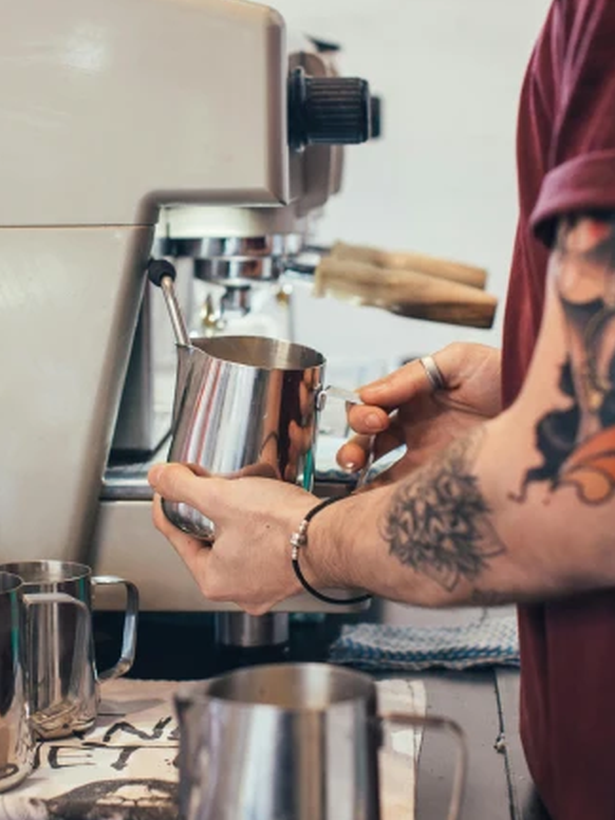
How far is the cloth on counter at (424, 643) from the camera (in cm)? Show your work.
Edges: (330, 652), (519, 637)
Actual size ≈ 16.8 cm
Apparent size = sqrt((519 - 330)^2 + (652 - 637)^2) = 190 px
Focal length ≈ 1510 px
Depth = focal length * actual size / apparent size = 1510 * 16.8 / 190 = 133.5 cm
